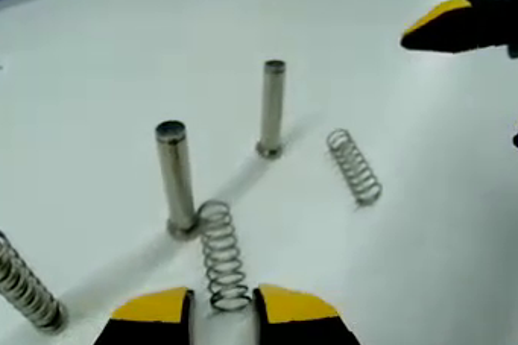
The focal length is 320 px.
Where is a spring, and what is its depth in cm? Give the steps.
Pixel: (224, 257)
Opposite edges: (204, 260), (241, 252)
Size in the image = √((241 - 204)² + (260 - 252)²) = 38 px
Physical size ≈ 1.7 cm
Depth = focal length · physical size / size in the image = 320 · 1.7 / 38 = 14.3 cm
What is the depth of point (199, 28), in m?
0.41
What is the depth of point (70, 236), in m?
0.15
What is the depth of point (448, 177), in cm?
16.9
